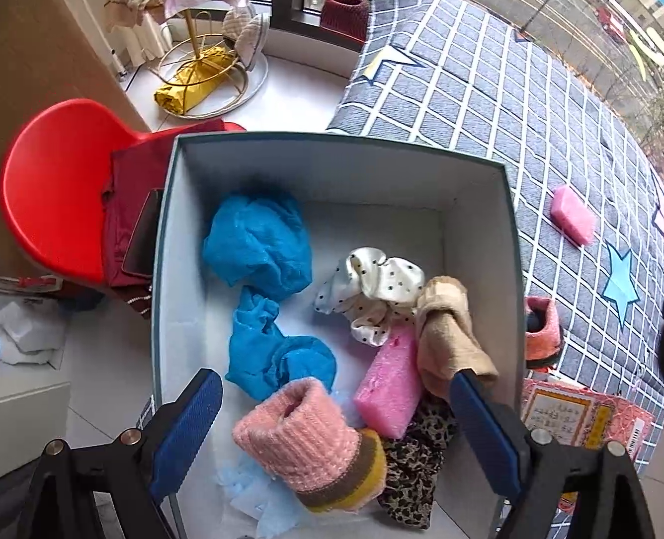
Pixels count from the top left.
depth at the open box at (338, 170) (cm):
19.3
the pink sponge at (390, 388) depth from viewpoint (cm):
17.7
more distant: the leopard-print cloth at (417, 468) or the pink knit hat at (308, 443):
leopard-print cloth
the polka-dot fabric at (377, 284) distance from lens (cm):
18.8
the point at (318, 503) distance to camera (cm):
13.8
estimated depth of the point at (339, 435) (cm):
14.7
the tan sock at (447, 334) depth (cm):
16.7
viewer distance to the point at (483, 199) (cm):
19.5
